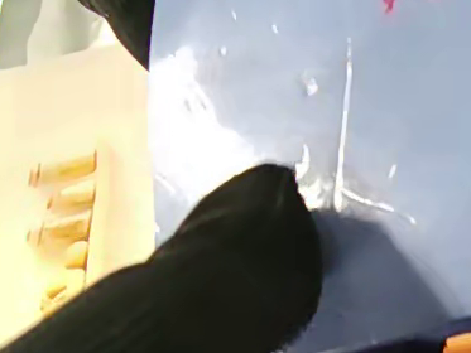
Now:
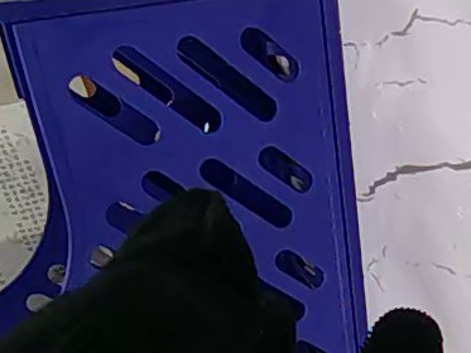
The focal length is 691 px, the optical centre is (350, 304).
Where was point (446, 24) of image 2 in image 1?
out of view
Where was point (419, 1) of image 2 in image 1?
out of view
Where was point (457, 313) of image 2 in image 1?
out of view
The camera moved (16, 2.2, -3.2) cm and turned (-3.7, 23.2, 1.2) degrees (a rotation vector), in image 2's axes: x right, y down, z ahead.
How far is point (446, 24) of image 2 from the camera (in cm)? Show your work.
Match in image 1: out of view, so can't triangulate
Estimated depth: about 21.7 cm
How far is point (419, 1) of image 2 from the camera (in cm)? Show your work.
Match in image 1: out of view, so can't triangulate
Estimated depth: about 22.6 cm
